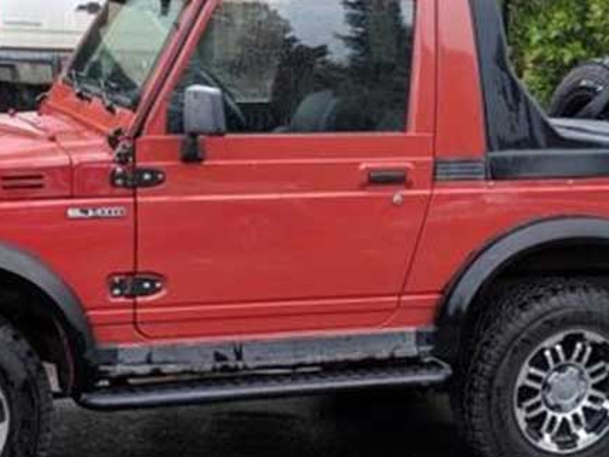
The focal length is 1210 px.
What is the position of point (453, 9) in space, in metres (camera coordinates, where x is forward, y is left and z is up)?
(4.47, -0.55, 0.81)

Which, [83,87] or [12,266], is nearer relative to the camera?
[12,266]

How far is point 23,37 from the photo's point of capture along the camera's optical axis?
381 inches

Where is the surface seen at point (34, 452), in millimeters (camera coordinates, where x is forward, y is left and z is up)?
(4114, 930, -771)

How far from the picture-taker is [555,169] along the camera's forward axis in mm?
4603

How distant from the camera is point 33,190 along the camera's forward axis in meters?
4.01

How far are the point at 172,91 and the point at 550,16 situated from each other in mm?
5030

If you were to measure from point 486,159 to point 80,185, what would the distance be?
151cm

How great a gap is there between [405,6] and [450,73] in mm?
296

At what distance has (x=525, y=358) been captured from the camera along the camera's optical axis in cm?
463

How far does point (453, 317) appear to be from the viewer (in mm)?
4525

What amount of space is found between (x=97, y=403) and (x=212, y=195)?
826 millimetres

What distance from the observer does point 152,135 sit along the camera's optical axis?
4099 millimetres

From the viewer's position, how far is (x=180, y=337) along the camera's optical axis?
4.32 metres

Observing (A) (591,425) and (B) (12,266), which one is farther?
(A) (591,425)

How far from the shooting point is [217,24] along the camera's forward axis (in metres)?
4.23

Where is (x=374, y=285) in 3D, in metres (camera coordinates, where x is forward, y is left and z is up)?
(4.48, -0.25, -0.21)

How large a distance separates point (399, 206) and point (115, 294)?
1079mm

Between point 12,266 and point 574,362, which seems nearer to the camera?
point 12,266

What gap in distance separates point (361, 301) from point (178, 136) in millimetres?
942

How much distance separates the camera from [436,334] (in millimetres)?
4577
